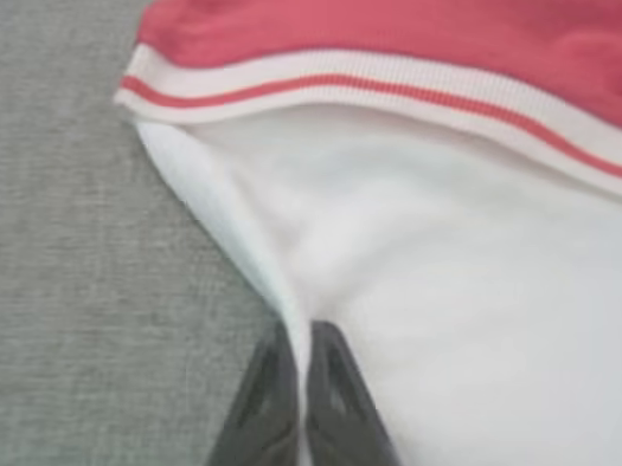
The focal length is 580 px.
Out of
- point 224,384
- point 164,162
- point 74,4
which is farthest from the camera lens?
point 74,4

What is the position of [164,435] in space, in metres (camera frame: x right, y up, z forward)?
(-0.024, -0.033, 0.090)

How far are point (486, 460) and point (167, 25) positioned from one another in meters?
0.121

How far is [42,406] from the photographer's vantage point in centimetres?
9.3

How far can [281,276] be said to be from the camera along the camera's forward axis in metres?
0.105

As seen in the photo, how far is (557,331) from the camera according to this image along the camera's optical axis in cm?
9.9

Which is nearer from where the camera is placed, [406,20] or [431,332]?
[431,332]

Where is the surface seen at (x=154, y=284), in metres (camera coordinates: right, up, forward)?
(-0.029, -0.010, 0.108)

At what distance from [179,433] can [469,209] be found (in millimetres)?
69

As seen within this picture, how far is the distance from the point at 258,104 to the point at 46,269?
56 mm

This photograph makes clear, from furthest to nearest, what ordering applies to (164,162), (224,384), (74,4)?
(74,4), (164,162), (224,384)

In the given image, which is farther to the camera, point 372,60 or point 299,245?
point 372,60

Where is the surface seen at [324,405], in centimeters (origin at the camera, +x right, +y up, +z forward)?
(0.2, -2.6, 8.5)

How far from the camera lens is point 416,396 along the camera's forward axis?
0.306 ft

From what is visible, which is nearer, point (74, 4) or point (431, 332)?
point (431, 332)

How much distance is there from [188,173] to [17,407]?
0.055 metres

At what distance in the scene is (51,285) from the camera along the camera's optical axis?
0.107 metres

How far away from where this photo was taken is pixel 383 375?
96 mm

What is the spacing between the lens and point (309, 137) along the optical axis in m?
0.126

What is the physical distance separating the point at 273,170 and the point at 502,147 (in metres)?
0.048

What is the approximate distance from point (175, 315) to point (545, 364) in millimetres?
64

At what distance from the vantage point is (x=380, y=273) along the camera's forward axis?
0.353 ft

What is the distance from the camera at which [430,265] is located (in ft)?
0.356
